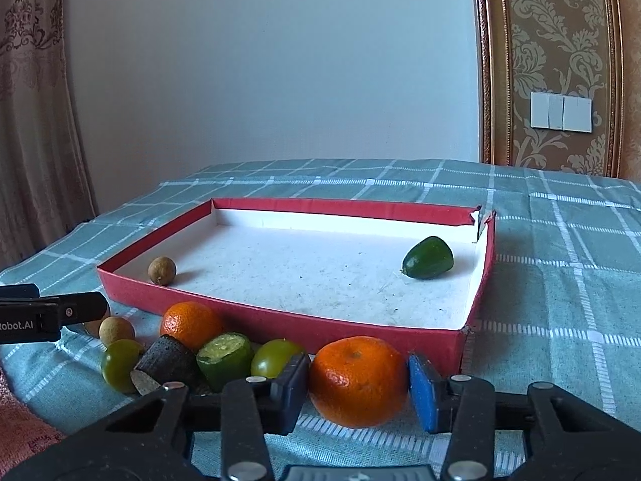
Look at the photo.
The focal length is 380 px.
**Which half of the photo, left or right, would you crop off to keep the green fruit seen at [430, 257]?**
left

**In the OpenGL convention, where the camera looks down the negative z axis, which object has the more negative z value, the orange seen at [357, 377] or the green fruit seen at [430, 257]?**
the green fruit

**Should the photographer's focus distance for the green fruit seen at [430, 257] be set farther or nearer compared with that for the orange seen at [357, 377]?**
farther

